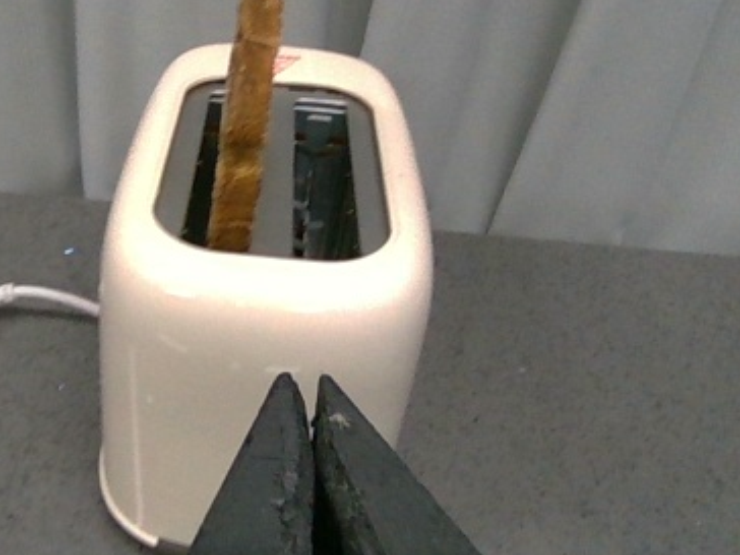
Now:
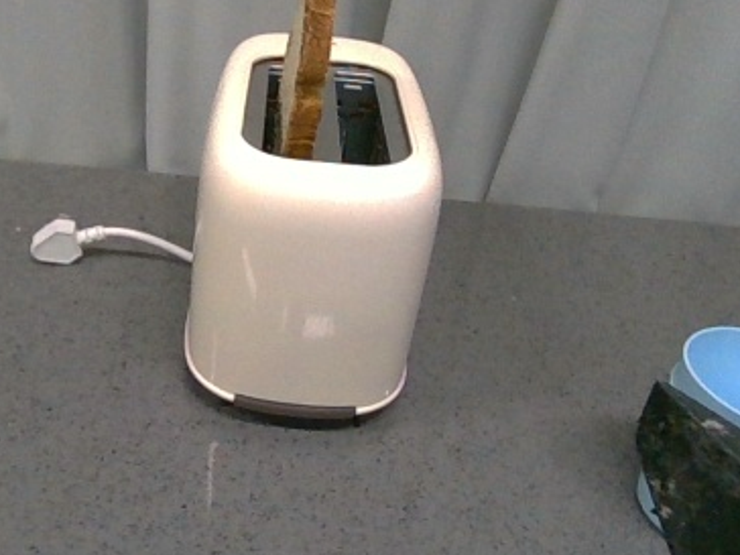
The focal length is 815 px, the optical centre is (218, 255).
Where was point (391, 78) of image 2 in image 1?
[368, 108]
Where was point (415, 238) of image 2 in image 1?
[395, 357]
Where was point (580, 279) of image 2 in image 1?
[604, 340]
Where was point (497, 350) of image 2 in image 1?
[503, 447]
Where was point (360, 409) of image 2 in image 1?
hidden
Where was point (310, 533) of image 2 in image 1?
out of view
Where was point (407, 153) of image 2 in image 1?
[384, 234]
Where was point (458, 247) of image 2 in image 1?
[455, 297]
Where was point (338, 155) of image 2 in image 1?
[289, 234]
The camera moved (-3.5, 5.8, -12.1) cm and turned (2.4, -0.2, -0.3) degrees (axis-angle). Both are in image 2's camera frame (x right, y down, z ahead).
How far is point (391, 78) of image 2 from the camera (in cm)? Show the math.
Match in image 1: (368, 108)
Lens distortion: small
Corrected for the turn = (368, 108) rotated by (-2.4, 0.2, 0.3) degrees = (371, 144)
Parallax in y = 144 − 78 = 66 px
Pixels from centre = 144 − 255 = -111 px
Depth = (focal length × move down − pixels from centre × move ahead) / parallax = (815 × 5.8 − (-111) × (-12.1)) / 66 = (4727 − 1343.1) / 66 = 3383.9 / 66 = 51.3 cm
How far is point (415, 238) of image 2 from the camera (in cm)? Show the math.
Match in image 1: (395, 357)
Lens distortion: small
Corrected for the turn = (395, 357) rotated by (-2.4, 0.2, 0.3) degrees = (398, 393)
Parallax in y = 393 − 238 = 155 px
Pixels from centre = 393 − 255 = 138 px
Depth = (focal length × move down − pixels from centre × move ahead) / parallax = (815 × 5.8 − 138 × (-12.1)) / 155 = (4727 − (-1669.8)) / 155 = 6396.8 / 155 = 41.3 cm
